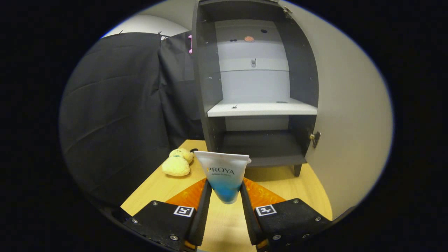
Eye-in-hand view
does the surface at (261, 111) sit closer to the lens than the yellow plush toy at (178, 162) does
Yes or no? Yes
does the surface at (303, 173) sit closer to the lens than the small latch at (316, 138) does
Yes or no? No
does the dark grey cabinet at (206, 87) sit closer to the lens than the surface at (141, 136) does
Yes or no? Yes
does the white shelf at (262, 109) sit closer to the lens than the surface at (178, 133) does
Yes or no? Yes
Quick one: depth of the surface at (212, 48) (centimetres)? About 36 cm
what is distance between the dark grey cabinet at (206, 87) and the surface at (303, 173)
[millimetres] About 547 mm
